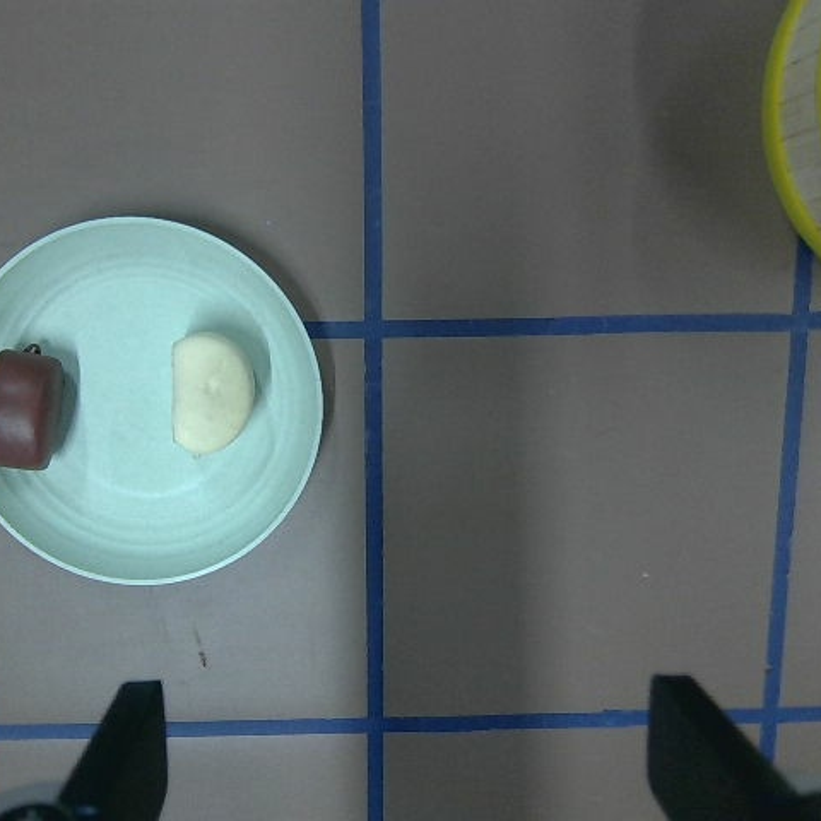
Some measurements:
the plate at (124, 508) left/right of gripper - left
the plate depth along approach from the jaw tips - 0.296 meters
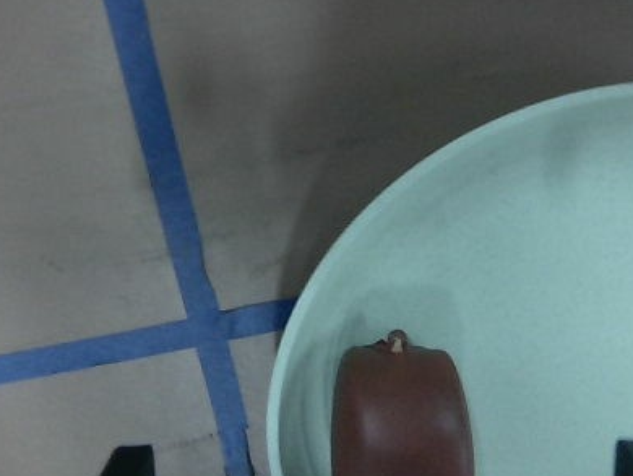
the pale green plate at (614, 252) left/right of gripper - right
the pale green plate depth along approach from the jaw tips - 0.066 meters
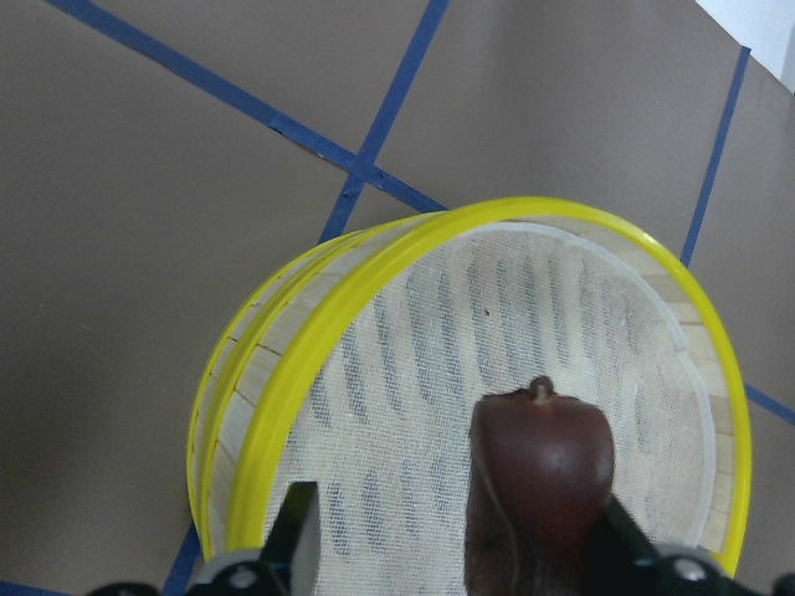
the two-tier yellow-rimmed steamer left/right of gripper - left
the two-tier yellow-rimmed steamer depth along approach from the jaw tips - 0.050 meters
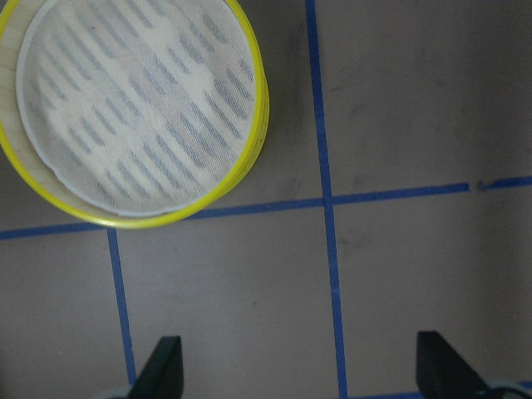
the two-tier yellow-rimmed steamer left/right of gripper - left
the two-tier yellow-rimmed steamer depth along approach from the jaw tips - 0.185 meters
